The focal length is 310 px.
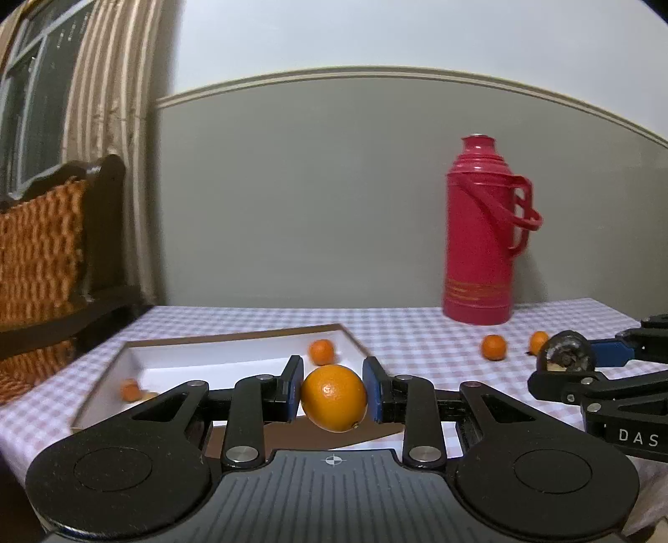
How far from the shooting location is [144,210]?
672 millimetres

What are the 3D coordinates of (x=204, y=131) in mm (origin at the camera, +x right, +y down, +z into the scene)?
(-321, -386, 657)

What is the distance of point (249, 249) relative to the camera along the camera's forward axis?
2.347ft

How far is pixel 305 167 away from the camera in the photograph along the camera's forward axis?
66.4cm

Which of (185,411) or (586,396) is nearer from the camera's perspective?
(185,411)

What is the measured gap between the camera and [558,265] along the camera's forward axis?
661 millimetres

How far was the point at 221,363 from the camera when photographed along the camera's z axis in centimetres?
42.2

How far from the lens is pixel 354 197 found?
2.204 ft

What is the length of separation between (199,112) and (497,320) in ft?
2.742

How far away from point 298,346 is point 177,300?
0.483 metres

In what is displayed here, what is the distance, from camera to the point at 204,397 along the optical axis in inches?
3.50

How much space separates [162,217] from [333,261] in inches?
18.19

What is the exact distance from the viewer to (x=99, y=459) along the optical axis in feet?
0.152

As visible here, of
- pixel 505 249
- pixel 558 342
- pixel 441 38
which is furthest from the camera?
pixel 441 38

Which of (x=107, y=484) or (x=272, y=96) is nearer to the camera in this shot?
(x=107, y=484)

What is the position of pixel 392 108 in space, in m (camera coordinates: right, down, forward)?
(0.133, -0.407, 0.618)

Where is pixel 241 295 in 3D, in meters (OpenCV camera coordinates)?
(-0.227, 0.021, 0.742)

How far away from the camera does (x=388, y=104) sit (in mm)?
617

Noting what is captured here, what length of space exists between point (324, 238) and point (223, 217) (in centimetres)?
24.8

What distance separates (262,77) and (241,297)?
54.8 cm

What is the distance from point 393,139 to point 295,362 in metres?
0.638

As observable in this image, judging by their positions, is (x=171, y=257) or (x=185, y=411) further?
(x=171, y=257)

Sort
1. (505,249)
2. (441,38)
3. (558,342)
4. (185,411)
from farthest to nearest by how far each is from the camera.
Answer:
1. (441,38)
2. (505,249)
3. (558,342)
4. (185,411)
